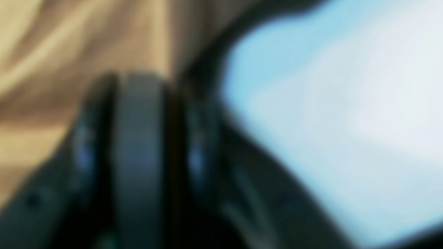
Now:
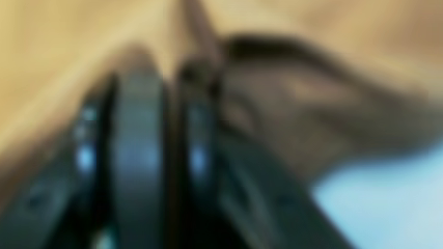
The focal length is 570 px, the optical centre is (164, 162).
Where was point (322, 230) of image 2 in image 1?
on the gripper
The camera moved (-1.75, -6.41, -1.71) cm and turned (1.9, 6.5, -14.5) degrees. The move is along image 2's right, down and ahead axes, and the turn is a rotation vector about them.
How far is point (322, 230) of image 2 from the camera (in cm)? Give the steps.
Match in image 1: it moves with the camera, so can't triangulate
Estimated depth ≈ 7.8 cm
